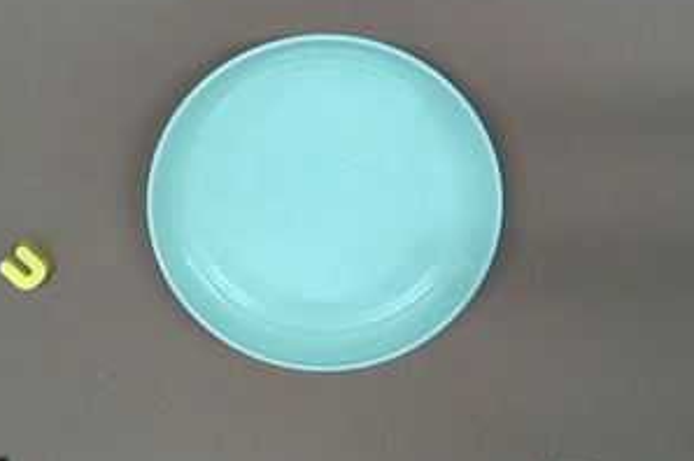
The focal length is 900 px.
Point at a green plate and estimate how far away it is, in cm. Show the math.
Pixel: (322, 201)
Opposite edges: (147, 203), (504, 203)
Apparent size = 504 − 147 = 357 px
Physical size ≈ 19.8 cm
Depth = focal length × physical size ÷ apparent size = 900 × 19.8 ÷ 357 = 49.9 cm
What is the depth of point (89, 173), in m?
0.521
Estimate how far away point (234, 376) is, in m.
0.558
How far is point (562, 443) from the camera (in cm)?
57.0
